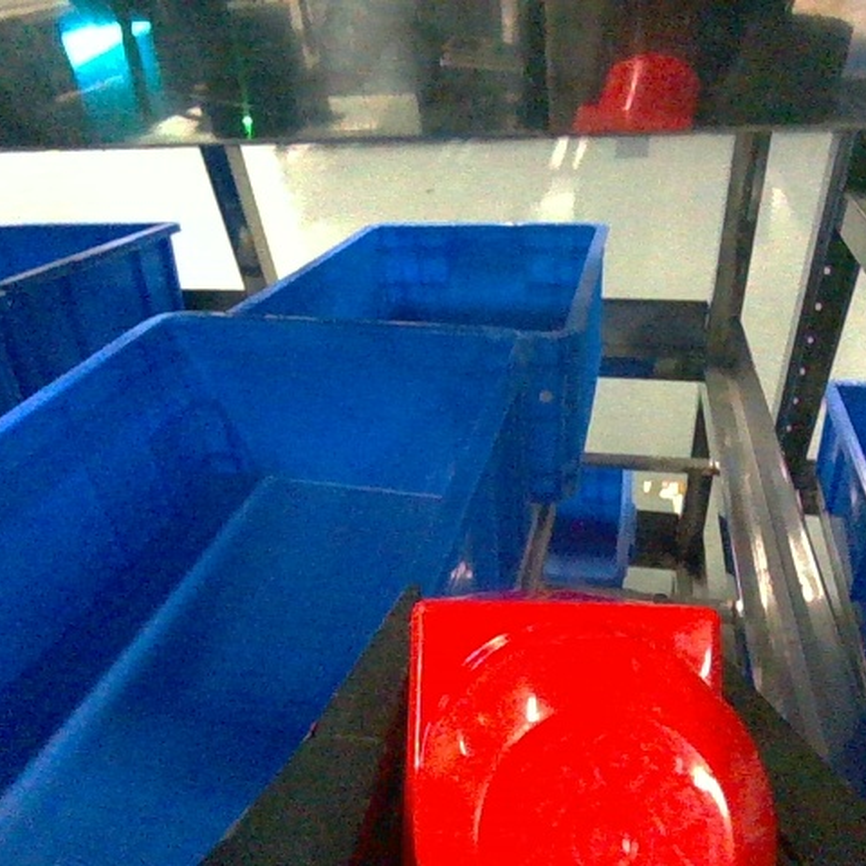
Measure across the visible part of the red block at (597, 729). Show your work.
Real span ≈ 3.0 cm
Endpoints: (408, 729), (746, 729)
Span in pixels = 746 − 408 = 338 px
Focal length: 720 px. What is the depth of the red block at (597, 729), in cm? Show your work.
Depth = focal length × real span / span in pixels = 720 × 3.0 / 338 = 6.4 cm
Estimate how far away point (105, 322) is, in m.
0.954
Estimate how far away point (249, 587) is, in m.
0.559
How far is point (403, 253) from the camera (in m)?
0.997
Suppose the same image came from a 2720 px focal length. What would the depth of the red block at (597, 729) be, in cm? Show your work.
Depth = focal length × real span / span in pixels = 2720 × 3.0 / 338 = 24.1 cm
